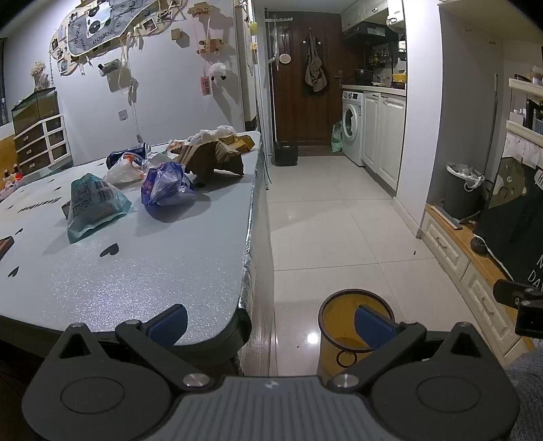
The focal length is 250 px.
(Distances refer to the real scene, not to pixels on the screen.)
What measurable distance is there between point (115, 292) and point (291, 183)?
7.176 ft

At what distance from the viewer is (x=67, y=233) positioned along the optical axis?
11.67 inches

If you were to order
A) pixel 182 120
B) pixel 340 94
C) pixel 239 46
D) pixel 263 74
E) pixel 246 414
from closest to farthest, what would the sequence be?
pixel 246 414 → pixel 239 46 → pixel 182 120 → pixel 263 74 → pixel 340 94

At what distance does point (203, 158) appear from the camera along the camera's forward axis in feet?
1.167

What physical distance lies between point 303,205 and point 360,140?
45.31 inches

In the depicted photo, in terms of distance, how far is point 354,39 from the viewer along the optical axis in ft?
6.816

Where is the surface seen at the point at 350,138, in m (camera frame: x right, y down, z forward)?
(0.895, -1.238, 2.581)

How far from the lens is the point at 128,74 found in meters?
0.943

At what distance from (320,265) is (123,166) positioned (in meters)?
1.101

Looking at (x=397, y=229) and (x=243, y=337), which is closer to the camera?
(x=243, y=337)

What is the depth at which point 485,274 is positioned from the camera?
2.740 ft

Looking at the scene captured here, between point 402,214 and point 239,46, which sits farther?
point 402,214

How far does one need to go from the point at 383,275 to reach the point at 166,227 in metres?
1.203

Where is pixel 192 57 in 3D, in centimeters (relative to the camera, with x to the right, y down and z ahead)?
(-38.3, -92.5, 93.5)

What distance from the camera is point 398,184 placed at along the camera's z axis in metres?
1.704

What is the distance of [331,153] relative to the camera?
298.6cm

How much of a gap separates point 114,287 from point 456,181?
1491mm

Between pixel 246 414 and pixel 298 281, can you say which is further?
pixel 298 281

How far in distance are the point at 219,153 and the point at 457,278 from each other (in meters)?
1.317

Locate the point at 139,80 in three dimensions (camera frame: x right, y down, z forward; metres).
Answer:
(-0.681, -0.870, 0.972)

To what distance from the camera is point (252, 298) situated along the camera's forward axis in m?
0.205

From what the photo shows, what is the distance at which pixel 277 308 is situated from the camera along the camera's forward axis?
1117 millimetres

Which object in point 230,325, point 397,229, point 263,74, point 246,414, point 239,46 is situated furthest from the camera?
point 263,74
